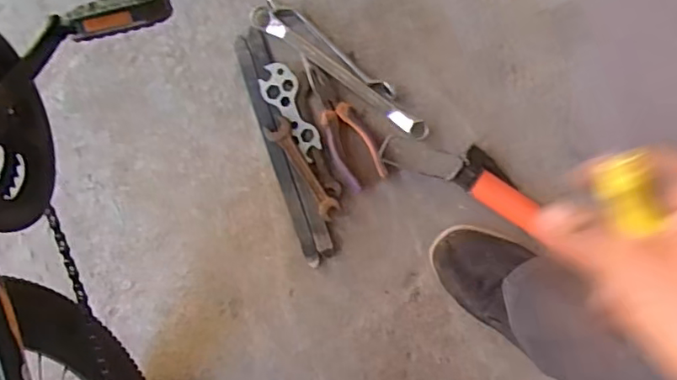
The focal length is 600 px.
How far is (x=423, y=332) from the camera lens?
724 millimetres

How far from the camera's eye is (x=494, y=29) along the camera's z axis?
0.703m

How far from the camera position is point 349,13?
0.700 metres

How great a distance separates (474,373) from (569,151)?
290mm

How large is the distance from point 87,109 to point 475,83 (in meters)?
0.460

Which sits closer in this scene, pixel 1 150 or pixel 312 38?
pixel 1 150

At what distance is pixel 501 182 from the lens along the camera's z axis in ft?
2.255

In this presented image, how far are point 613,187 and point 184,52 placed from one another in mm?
554

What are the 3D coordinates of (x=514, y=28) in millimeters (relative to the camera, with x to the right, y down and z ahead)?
(206, -190, 700)

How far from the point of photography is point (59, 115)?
0.696 m

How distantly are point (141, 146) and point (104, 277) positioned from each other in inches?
6.46

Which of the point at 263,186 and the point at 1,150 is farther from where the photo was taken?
the point at 263,186

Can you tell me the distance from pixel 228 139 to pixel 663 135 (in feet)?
1.635

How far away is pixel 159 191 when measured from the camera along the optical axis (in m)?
0.715

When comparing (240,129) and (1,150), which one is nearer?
(1,150)

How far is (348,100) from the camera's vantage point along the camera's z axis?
700 millimetres

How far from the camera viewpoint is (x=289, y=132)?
2.314 ft

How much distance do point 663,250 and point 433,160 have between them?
0.471 metres

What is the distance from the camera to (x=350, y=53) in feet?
2.298

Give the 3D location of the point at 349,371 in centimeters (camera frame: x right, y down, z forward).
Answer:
(1.4, 22.3, 73.2)

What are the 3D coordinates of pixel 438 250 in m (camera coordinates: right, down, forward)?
(0.117, 0.072, 0.700)
